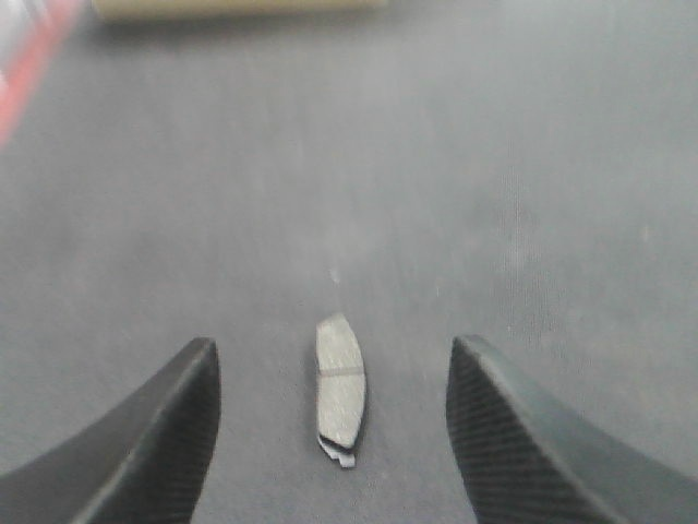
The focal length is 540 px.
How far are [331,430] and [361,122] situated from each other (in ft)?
1.270

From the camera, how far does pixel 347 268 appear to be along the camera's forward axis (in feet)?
1.551

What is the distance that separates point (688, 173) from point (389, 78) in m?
0.358

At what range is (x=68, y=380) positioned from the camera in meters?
0.407

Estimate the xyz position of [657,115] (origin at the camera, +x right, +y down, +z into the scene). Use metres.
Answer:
(0.365, -0.140, 0.616)

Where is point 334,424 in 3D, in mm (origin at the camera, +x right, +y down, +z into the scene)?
(-1, 123, 357)

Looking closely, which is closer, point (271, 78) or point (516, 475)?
point (516, 475)

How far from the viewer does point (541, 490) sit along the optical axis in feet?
0.253

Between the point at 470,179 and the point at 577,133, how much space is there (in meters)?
0.148

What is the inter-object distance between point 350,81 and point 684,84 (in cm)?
40.9

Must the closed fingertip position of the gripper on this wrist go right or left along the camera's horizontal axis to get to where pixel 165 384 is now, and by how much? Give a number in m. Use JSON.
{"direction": "left", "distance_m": 0.030}

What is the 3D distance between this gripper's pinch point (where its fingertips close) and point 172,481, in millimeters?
44

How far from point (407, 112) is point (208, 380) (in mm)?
581

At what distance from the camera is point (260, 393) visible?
15.38 inches

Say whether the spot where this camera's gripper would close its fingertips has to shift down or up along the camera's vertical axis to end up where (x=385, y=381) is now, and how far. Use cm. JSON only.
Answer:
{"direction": "down", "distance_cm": 7.4}

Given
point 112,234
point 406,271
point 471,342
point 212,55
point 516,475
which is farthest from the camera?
point 212,55

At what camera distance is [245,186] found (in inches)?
22.10

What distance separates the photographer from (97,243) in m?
0.510

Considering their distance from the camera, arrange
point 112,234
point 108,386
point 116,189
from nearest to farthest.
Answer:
point 108,386, point 112,234, point 116,189

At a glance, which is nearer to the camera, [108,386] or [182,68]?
[108,386]

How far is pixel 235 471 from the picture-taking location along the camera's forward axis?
0.354m

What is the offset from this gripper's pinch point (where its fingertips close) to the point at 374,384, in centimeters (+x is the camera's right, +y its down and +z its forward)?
(2.8, 7.6, 27.1)

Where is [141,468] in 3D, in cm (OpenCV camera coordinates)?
(-2.5, 3.0, 7.0)

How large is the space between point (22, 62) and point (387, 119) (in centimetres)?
55.3

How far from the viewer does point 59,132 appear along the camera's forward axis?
0.652 meters

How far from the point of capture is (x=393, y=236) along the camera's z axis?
19.61 inches

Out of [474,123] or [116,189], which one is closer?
[116,189]
